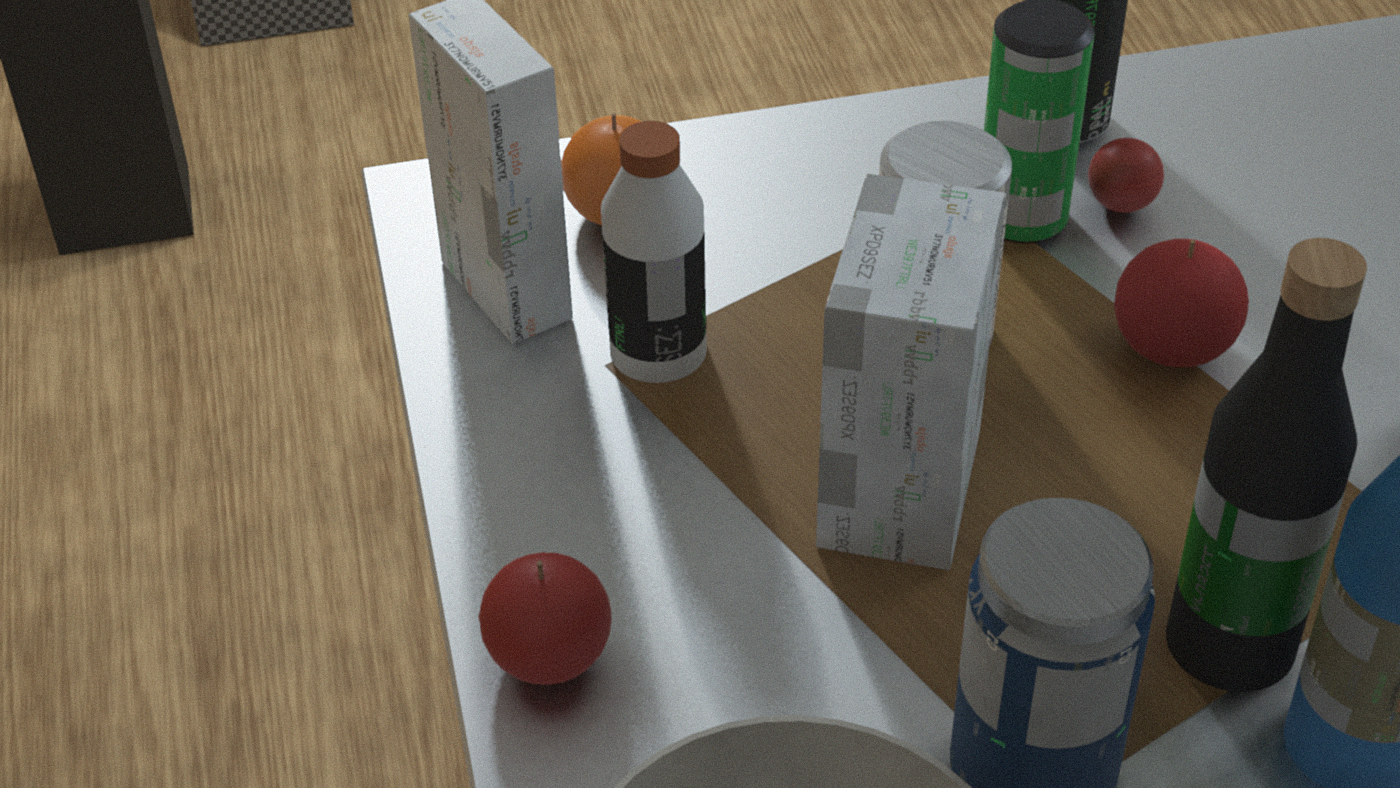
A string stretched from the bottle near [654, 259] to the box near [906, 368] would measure 0.177m.
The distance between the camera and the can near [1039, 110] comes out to 1.104m.
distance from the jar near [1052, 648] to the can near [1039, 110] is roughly 0.395m
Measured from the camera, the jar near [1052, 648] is 0.802m away.
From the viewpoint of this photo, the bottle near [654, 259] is 1.035m away.
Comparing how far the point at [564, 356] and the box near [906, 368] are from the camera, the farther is the point at [564, 356].
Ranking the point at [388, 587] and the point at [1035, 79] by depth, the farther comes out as the point at [388, 587].
